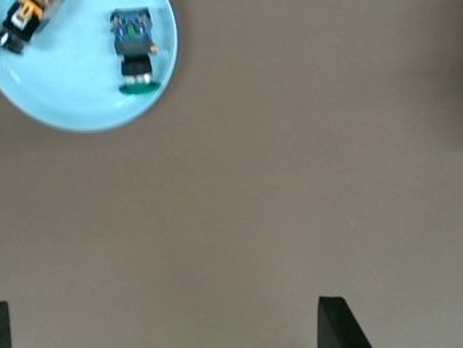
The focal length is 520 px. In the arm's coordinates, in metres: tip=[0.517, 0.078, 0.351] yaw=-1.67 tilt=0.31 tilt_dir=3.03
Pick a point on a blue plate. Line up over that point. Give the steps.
Blue plate: pixel (63, 82)
Where the gripper would land: (189, 30)
Error right in the image: about -0.126 m
Error up in the image: about -0.049 m
Image right, in the arm's axes = (cos(yaw), sin(yaw)) = (cos(-1.67), sin(-1.67)) = (-0.099, -0.995)
Image up, in the arm's axes = (-sin(yaw), cos(yaw)) = (0.995, -0.099)
Move = error right * image right + error up * image up = -0.126 * (-0.099, -0.995) + (-0.049) * (0.995, -0.099) = (-0.036, 0.130) m
Goal = tip + move = (0.517, 0.078) + (-0.036, 0.130) = (0.481, 0.208) m
Length of the move = sqrt((-0.036)^2 + 0.130^2) = 0.135 m
Lined up to begin with (within 0.02 m)? 0.135 >= 0.02, so no
